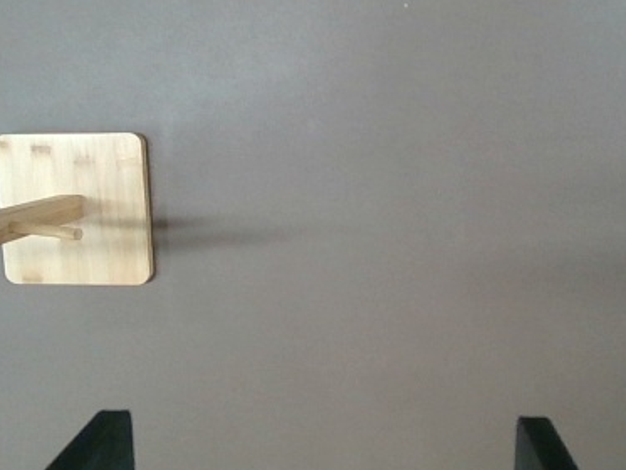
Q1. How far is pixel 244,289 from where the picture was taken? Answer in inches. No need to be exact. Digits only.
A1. 28

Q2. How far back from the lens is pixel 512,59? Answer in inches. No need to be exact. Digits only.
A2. 24

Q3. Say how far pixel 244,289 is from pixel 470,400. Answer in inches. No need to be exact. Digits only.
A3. 11

